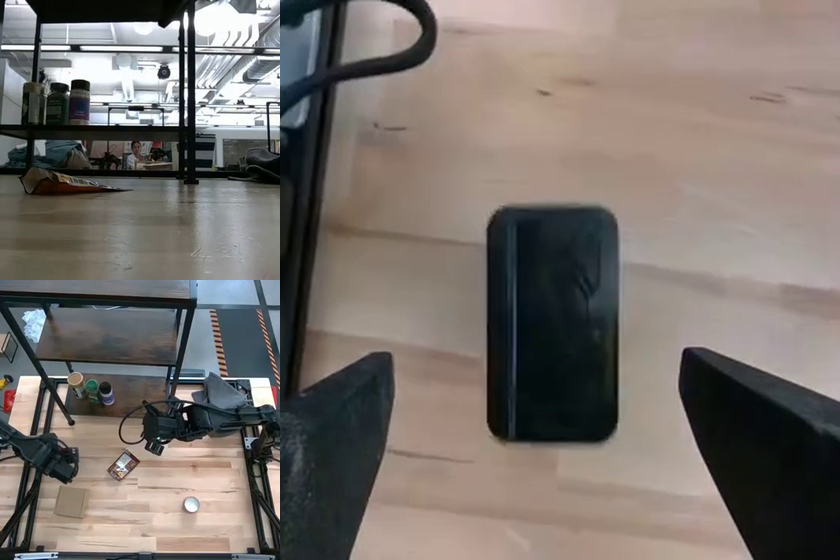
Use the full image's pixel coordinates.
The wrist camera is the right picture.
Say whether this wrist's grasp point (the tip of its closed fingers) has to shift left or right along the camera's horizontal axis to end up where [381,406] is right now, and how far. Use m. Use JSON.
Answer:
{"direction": "left", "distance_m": 0.028}

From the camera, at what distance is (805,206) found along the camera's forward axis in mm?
211

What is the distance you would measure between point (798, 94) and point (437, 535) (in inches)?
8.95

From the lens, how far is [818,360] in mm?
212

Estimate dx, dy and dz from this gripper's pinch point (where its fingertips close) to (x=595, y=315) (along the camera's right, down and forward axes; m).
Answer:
(0.015, -0.012, 0.013)

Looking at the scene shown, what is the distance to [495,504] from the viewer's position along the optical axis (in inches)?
7.98

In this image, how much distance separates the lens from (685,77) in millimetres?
208

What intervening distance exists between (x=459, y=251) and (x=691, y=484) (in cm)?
13.1

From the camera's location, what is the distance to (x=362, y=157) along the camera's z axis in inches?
7.78

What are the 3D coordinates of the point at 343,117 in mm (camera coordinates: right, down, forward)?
(-89, -67, 197)

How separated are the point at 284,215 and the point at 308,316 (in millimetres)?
53

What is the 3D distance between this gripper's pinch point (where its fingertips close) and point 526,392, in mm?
13

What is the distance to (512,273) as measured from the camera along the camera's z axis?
12.0 centimetres

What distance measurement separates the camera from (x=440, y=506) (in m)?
0.201

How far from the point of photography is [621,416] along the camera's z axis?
0.677 feet

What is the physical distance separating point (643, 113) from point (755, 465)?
0.507 ft

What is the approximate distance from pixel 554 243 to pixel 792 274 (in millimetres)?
128

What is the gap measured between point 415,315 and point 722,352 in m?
0.123

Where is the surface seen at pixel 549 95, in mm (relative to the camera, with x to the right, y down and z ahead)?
(-5, -74, 204)

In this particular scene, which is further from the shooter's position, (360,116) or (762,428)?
(360,116)

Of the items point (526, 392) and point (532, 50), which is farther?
point (532, 50)

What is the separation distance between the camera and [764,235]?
0.210m

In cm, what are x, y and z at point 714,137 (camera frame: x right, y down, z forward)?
(5.9, -5.6, 20.9)

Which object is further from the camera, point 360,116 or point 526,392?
point 360,116

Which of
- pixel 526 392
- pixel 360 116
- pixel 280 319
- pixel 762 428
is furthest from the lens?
pixel 360 116

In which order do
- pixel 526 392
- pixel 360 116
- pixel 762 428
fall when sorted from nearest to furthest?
1. pixel 762 428
2. pixel 526 392
3. pixel 360 116

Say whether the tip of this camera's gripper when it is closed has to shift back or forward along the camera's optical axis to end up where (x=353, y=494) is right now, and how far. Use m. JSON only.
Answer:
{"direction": "back", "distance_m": 0.028}
